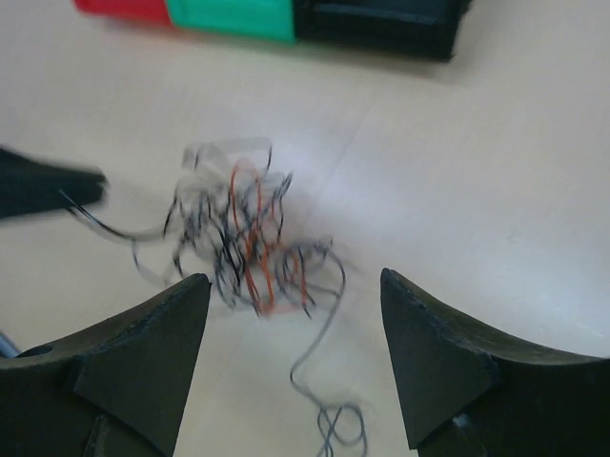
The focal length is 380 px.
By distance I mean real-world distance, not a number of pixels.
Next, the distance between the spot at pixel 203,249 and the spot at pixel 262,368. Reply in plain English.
The Euclidean distance from the spot at pixel 203,249 to the spot at pixel 262,368 measures 0.116 metres.
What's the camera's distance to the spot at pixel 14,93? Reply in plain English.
The spot at pixel 14,93 sits 0.436 metres from the camera.
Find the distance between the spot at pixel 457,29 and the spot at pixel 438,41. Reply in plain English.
The actual distance between the spot at pixel 457,29 and the spot at pixel 438,41 is close to 0.018 metres.
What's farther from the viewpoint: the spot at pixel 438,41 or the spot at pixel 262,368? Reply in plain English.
In this photo, of the spot at pixel 438,41 and the spot at pixel 262,368, the more distant one is the spot at pixel 262,368.
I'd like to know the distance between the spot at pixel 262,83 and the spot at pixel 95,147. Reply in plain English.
A straight line from the spot at pixel 262,83 to the spot at pixel 95,147 would be 0.193 metres long.
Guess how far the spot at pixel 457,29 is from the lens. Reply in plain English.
From where the picture was taken, the spot at pixel 457,29 is about 0.252 metres away.
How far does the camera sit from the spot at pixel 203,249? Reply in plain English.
The estimated depth of the spot at pixel 203,249 from the camera is 0.338 metres.
